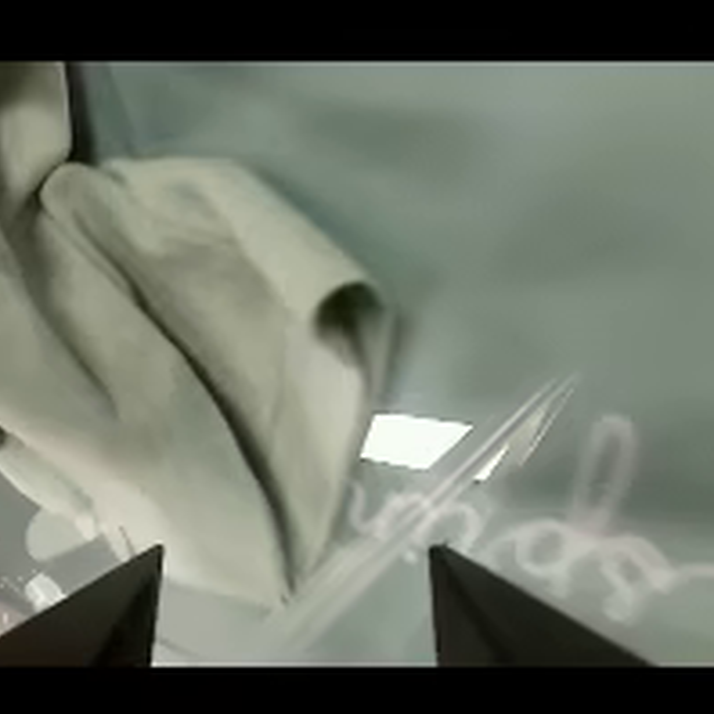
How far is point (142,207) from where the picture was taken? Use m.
0.196
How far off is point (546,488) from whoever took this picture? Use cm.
16.8
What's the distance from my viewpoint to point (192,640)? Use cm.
31.0
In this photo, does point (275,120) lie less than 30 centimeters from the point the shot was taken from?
Yes
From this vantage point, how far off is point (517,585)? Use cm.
18.4
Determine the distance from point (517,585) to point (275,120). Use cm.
11.2
